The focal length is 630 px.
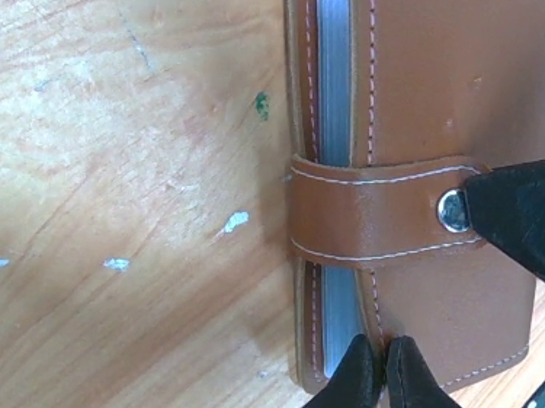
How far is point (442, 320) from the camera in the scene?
5.86 inches

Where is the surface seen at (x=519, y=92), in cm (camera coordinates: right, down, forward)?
(5.8, -2.6, 14.2)

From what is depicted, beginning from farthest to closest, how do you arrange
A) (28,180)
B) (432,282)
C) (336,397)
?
(432,282) > (28,180) > (336,397)

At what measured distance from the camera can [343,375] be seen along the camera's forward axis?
0.359 ft

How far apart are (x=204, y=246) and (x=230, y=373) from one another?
0.033m

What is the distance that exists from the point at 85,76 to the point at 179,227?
0.034 meters

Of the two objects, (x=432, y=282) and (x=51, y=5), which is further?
(x=432, y=282)

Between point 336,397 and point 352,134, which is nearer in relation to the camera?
point 336,397

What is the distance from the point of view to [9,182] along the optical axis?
0.389 ft

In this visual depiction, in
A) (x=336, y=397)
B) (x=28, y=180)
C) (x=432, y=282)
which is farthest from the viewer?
(x=432, y=282)

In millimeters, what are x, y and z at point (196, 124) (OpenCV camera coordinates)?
(-14, -16, 133)

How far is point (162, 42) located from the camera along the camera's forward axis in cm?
12.6

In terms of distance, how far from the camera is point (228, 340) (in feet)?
0.484

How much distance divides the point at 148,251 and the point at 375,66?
5.9 cm

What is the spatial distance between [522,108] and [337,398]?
87 millimetres

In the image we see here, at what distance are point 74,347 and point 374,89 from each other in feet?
0.255

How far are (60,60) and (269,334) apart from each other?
75mm

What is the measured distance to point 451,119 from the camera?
0.442 feet

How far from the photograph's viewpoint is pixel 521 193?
0.125 meters

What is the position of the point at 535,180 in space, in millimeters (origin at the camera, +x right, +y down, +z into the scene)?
(54, -5, 123)

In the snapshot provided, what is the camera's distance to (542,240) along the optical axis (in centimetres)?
12.4

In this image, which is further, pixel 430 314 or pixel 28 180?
pixel 430 314

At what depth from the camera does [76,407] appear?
13.3cm
